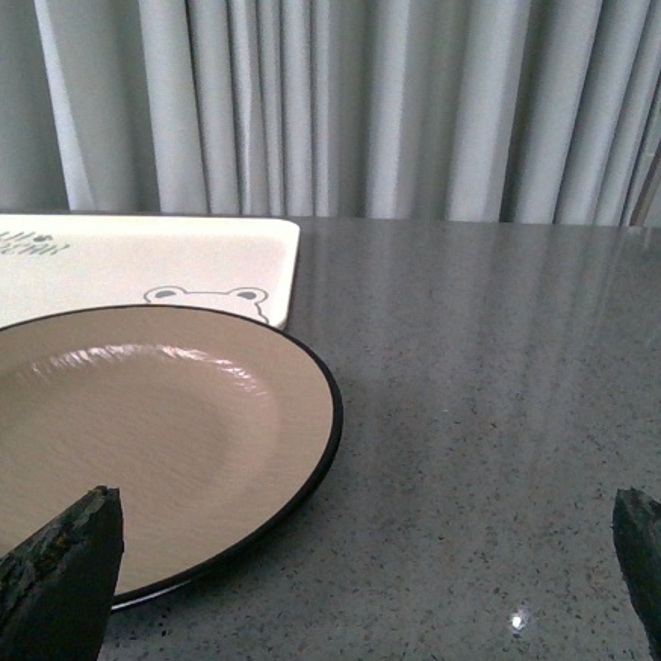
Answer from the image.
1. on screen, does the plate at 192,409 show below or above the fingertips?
above
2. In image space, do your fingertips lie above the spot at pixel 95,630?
yes
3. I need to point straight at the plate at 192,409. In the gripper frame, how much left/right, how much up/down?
left by 7.0 cm and down by 11.3 cm
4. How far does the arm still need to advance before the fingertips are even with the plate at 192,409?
19.8 cm
